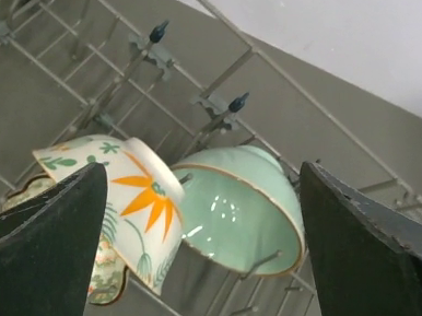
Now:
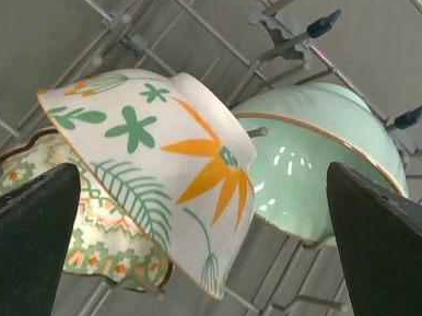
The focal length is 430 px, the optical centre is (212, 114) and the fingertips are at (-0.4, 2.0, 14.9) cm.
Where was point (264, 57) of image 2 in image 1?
[205, 130]
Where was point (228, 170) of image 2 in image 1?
[157, 197]
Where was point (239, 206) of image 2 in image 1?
[166, 223]
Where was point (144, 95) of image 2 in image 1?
[102, 149]
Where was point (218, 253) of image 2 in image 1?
[150, 253]
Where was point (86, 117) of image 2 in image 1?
[64, 162]
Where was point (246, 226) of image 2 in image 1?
[173, 240]
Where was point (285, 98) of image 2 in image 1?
[209, 155]
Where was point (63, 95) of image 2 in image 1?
[50, 151]
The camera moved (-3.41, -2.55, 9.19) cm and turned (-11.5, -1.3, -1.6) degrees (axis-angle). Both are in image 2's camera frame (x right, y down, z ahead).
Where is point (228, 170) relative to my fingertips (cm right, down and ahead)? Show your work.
Match in image 1: (157, 197)
Lens distortion: small
Without the rotation = (157, 197) rotated by (11.5, 1.3, 1.6) degrees = (167, 108)
Parallax in y = 108 − 170 = -62 px
Pixels from centre = 108 − 114 = -6 px
Depth = (focal length × move down − pixels from centre × move ahead) / parallax = (430 × (-2.55) − (-6) × 9.19) / (-62) = (-1096.5 − (-55.14)) / (-62) = -1041.36 / (-62) = 16.8 cm
Right of the camera = (x − centre x) × depth / focal length = (228 − 212) × 16.8 / 430 = 0.6 cm
Down from the camera = (y − centre y) × depth / focal length = (170 − 114) × 16.8 / 430 = 2.2 cm
Offset = (right, down, depth) − fingertips = (0.6, 2.2, 16.8) − (-0.4, 2.0, 14.9) = (1.0, 0.2, 1.9) cm
Would closing now pinch that exact spot? maybe
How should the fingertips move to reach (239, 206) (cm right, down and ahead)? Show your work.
Match in image 1: (166, 223)
Lens distortion: small
Without the rotation = (166, 223) rotated by (11.5, 1.3, 1.6) degrees = (175, 133)
Parallax in y = 133 − 206 = -73 px
Pixels from centre = 133 − 114 = 19 px
Depth = (focal length × move down − pixels from centre × move ahead) / parallax = (430 × (-2.55) − 19 × 9.19) / (-73) = (-1096.5 − 174.61) / (-73) = -1271.11 / (-73) = 17.4 cm
Right of the camera = (x − centre x) × depth / focal length = (239 − 212) × 17.4 / 430 = 1.1 cm
Down from the camera = (y − centre y) × depth / focal length = (206 − 114) × 17.4 / 430 = 3.7 cm
Offset = (right, down, depth) − fingertips = (1.1, 3.7, 17.4) − (-0.4, 2.0, 14.9) = (1.5, 1.7, 2.5) cm
Would closing now pinch that exact spot? no
